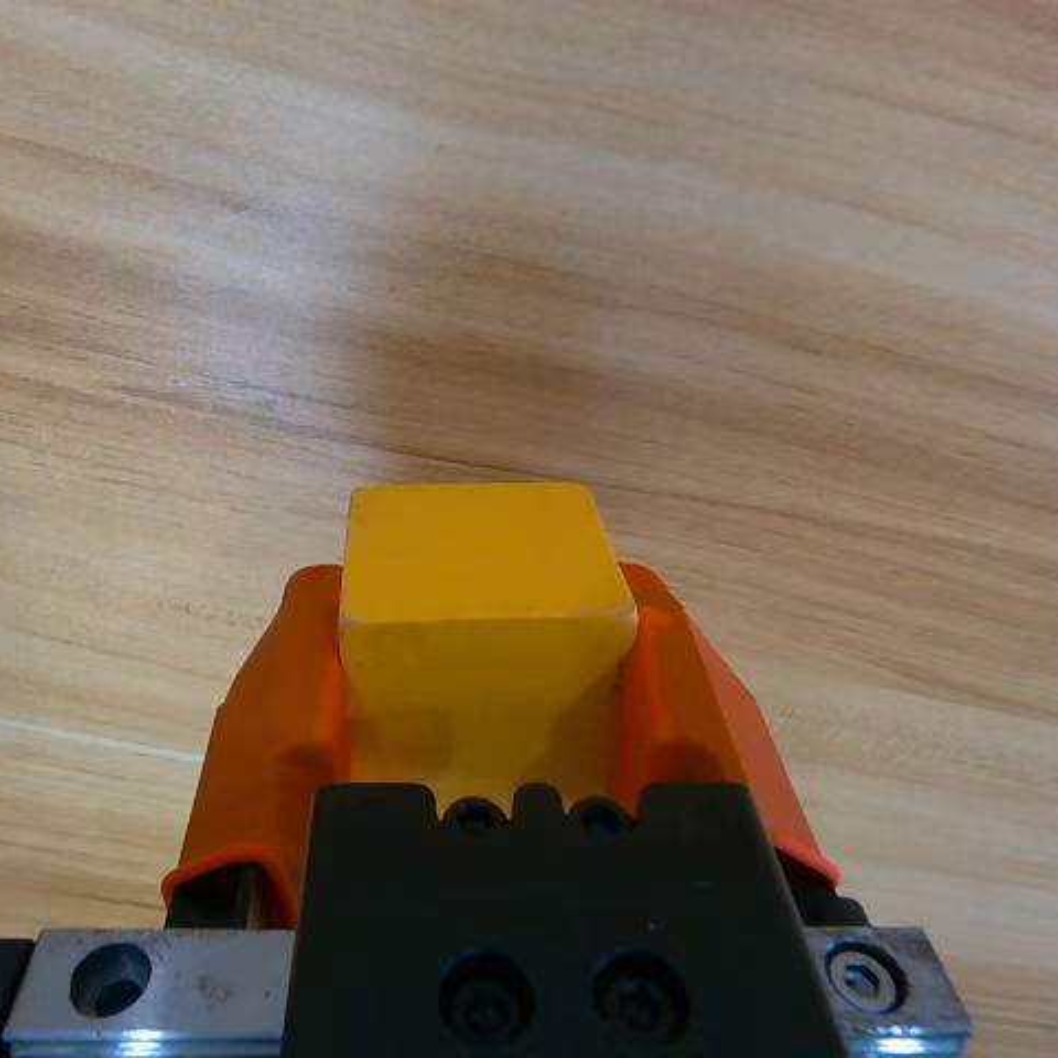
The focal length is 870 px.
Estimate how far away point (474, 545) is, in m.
0.129
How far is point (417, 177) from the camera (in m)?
0.160
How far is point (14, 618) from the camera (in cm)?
20.5
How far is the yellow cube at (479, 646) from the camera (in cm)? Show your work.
Actual size ≈ 4.0 cm
Opposite edges: (341, 651), (632, 642)
Apparent size = √((632 - 341)² + (651 - 642)²) = 291 px
Depth = focal length · actual size / apparent size = 870 · 4.0 / 291 = 12.0 cm
